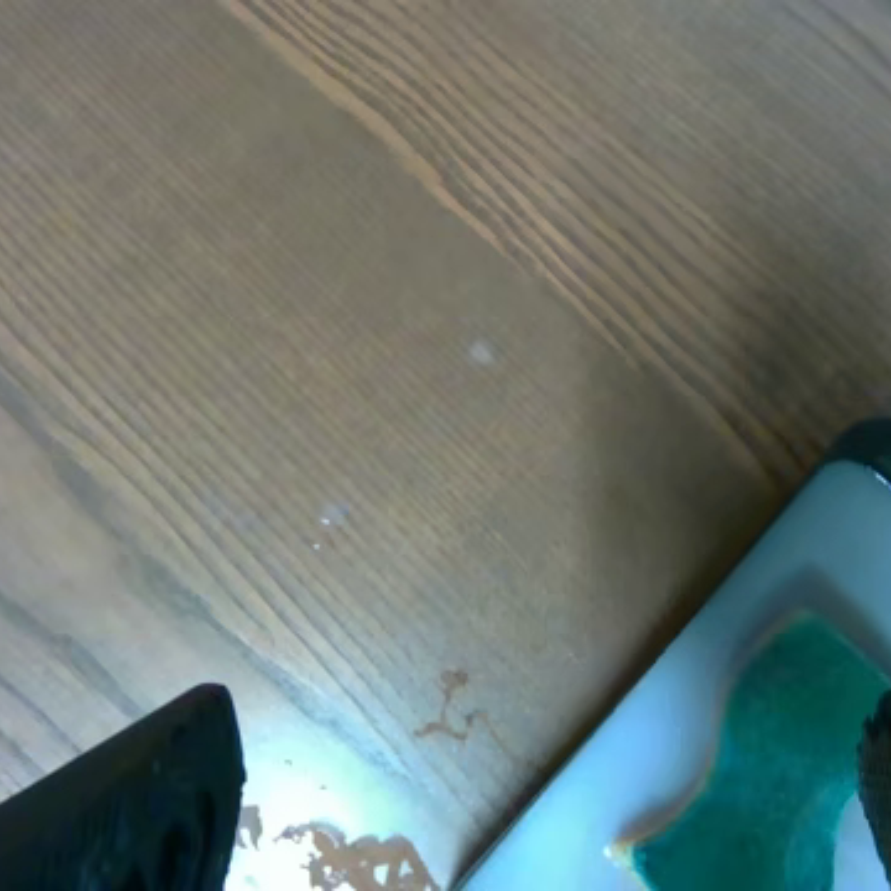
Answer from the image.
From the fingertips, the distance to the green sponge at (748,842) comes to 24 cm.
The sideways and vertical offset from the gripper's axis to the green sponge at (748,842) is 7 cm right and 19 cm down.
